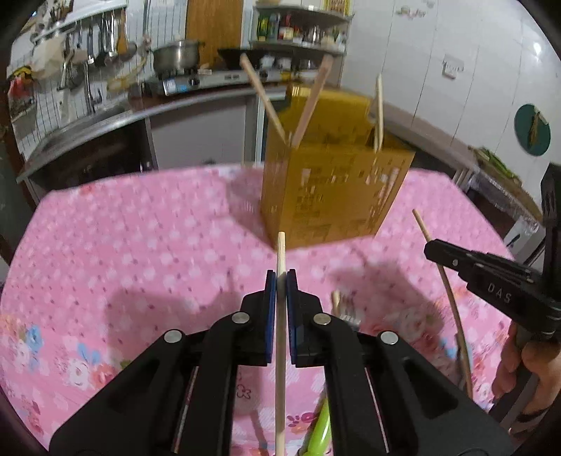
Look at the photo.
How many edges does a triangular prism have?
A triangular prism has nine edges.
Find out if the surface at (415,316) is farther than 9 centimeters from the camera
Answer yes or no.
Yes
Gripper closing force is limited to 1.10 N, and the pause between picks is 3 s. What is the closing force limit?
1.10 N
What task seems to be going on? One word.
Sorting
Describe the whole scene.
A black gripper reaches over a cloth-covered table in a kitchen, with long thin wooden sticks and a few other utensils in view. A yellow container holding more wooden pieces stands towards the back. Behind it are a counter, hanging kitchen tools and tiled walls, and a hand is visible at the right.
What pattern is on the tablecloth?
It has a pattern of small flowers on a pink background.
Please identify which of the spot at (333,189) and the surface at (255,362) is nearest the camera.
The surface at (255,362)
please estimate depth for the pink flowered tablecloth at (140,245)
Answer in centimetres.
~22 centimeters
